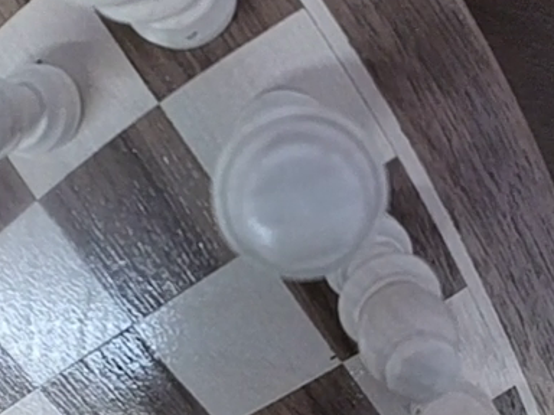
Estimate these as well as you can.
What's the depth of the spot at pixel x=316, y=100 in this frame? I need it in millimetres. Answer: 82 millimetres
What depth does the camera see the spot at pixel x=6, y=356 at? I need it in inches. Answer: 3.7 inches
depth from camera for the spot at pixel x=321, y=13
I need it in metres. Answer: 0.079 metres
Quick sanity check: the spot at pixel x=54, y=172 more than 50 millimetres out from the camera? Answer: Yep
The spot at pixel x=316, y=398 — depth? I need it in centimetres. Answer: 9.7 centimetres
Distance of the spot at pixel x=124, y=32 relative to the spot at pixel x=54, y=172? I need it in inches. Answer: 1.1 inches
